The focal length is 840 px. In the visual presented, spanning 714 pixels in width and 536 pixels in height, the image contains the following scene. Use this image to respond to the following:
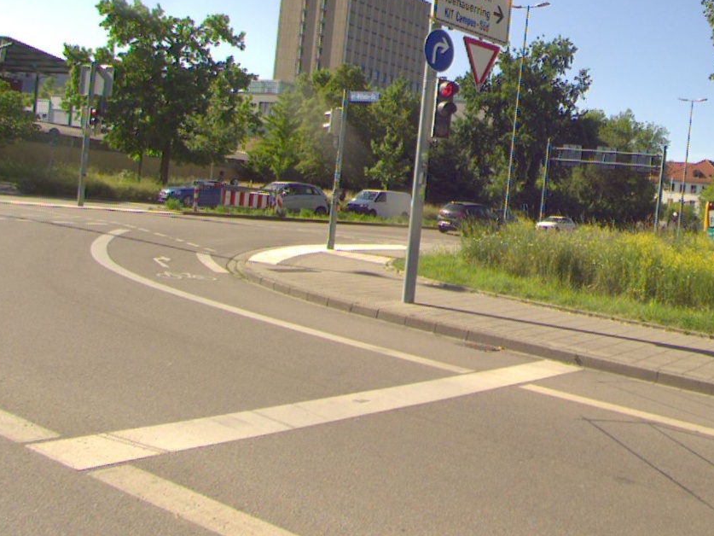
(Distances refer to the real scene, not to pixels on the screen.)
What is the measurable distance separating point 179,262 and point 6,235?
132 inches

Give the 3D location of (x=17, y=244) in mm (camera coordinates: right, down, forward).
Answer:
(-5660, -416, 15591)

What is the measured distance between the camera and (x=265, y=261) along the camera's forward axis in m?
16.9

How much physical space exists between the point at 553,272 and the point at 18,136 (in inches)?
1831

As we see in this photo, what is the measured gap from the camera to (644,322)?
39.3ft

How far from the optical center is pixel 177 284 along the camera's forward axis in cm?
1295

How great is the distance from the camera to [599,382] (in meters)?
8.43

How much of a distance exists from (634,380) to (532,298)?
4524 millimetres

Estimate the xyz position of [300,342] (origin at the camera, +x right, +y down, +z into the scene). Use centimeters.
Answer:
(-55, 75, 909)

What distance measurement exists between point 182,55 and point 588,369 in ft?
173

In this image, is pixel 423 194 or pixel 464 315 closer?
pixel 464 315

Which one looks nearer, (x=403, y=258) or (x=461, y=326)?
(x=461, y=326)

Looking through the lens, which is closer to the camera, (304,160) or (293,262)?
(293,262)

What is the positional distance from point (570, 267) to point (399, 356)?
6.75 meters

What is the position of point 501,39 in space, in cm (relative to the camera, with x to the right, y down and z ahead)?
(219, -334, 1253)

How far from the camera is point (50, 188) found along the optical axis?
41913 mm

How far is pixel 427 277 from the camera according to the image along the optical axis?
15127mm

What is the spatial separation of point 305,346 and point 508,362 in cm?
219

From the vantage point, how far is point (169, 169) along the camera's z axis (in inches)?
2370

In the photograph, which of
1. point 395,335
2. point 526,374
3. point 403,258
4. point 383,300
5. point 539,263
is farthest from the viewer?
point 403,258

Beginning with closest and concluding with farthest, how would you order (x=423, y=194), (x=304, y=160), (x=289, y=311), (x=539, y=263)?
(x=289, y=311), (x=539, y=263), (x=304, y=160), (x=423, y=194)

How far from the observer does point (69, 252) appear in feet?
50.6

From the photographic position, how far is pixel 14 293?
10.5 m
